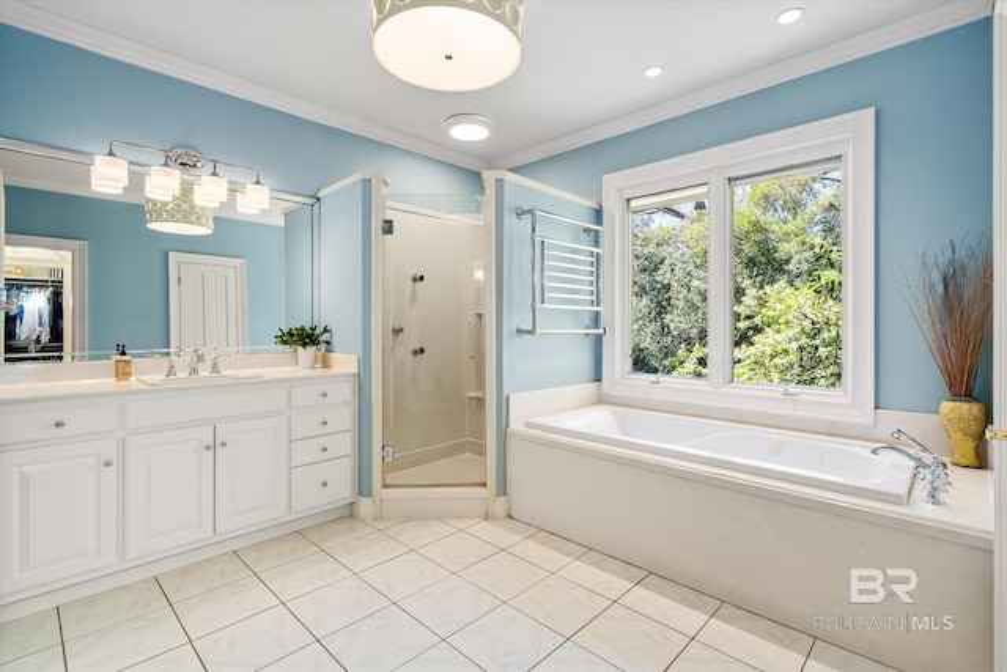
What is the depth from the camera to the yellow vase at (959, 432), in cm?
206.8
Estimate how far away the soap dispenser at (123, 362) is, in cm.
239.3
